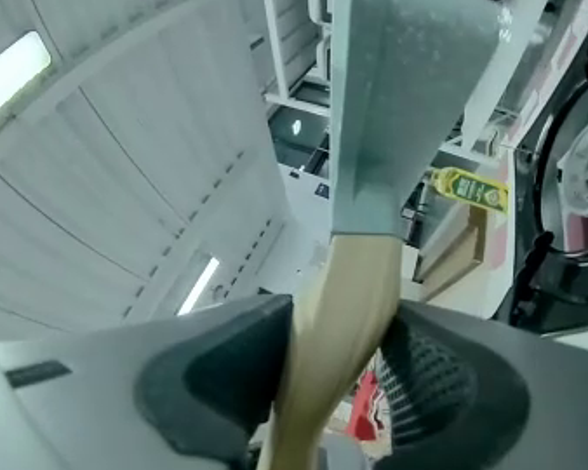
the point at (134, 202) z-depth: 7.2 ft
the handle at (331, 355) distance to camera: 0.3 ft
the point at (320, 382) compared to the point at (197, 129), nearer: the point at (320, 382)
depth at the point at (183, 326): 0.3 ft
the point at (159, 13) vs the point at (314, 267) closest: the point at (159, 13)
